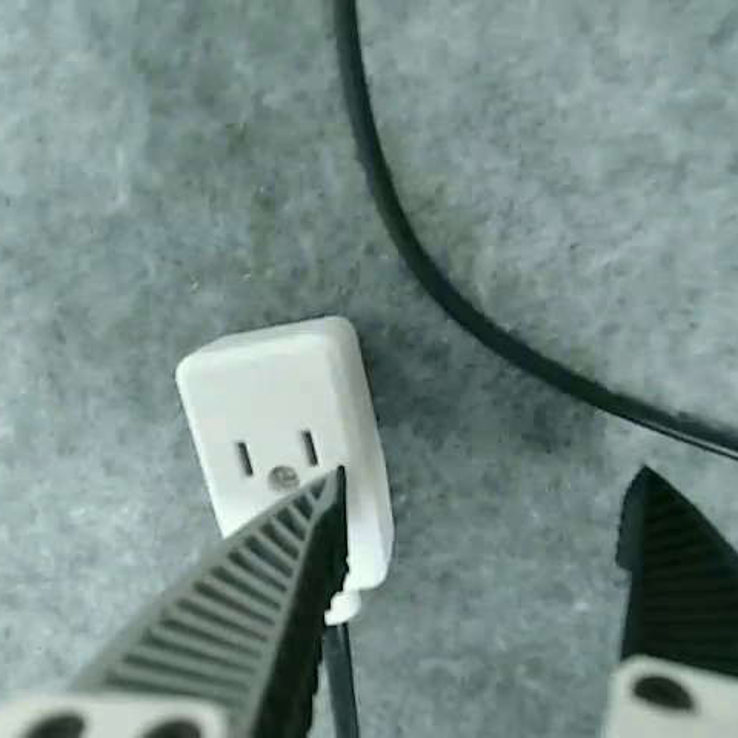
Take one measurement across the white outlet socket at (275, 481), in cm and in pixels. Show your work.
Actual size ≈ 3.4 cm
Endpoints: (211, 496), (383, 457)
Apparent size = √((383 - 211)² + (496 - 457)²) = 176 px
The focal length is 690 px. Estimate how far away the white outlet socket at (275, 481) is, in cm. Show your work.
Depth = focal length · actual size / apparent size = 690 · 3.4 / 176 = 13.3 cm
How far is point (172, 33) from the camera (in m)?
0.129
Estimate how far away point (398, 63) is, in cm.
12.4
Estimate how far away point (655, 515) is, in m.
0.108
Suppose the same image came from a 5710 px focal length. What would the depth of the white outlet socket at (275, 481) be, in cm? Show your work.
Depth = focal length · actual size / apparent size = 5710 · 3.4 / 176 = 110.3 cm
